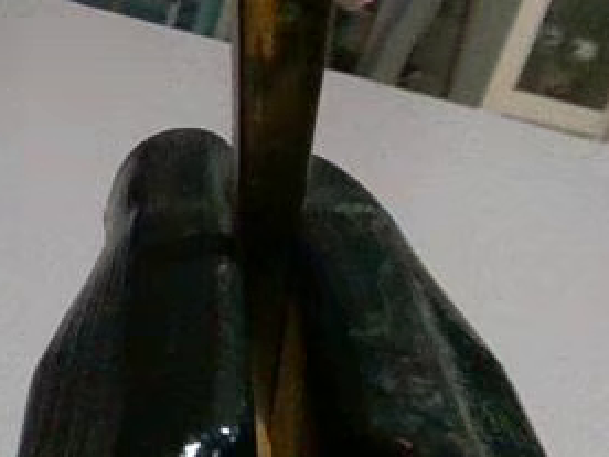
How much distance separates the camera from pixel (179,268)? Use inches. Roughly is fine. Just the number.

3

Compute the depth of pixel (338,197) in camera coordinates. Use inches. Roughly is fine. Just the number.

3

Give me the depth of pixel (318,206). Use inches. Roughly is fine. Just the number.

3

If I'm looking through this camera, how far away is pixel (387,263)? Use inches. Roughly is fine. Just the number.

3

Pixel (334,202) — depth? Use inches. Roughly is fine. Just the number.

3

